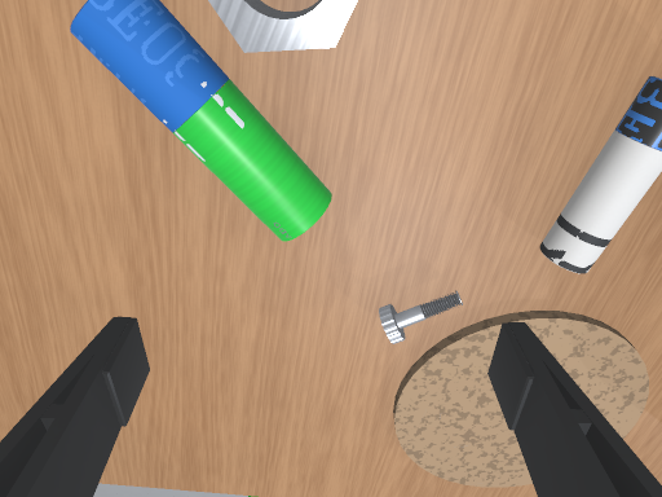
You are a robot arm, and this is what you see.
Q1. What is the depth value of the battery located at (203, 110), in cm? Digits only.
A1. 10.0

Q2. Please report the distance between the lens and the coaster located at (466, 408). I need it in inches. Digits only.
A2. 6.7

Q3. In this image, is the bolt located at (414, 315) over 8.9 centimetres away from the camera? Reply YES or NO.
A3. YES

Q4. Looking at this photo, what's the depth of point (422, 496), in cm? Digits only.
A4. 20.6

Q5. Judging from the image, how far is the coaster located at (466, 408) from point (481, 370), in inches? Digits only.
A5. 0.8

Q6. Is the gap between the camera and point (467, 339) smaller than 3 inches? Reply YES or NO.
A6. NO

